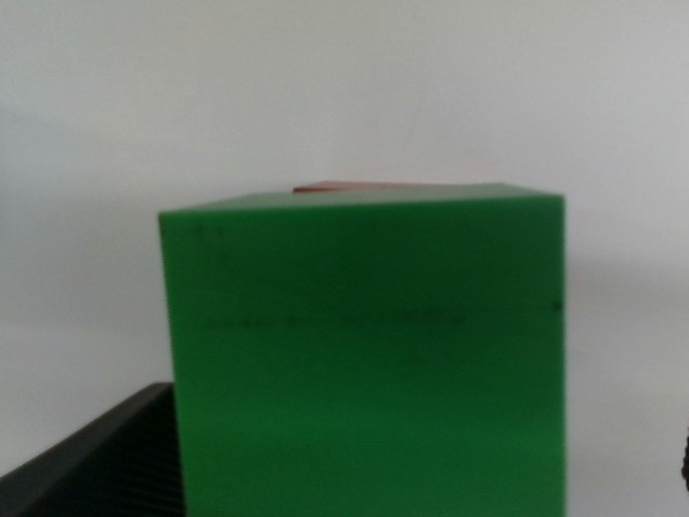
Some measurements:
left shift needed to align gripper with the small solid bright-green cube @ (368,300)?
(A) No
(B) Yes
B
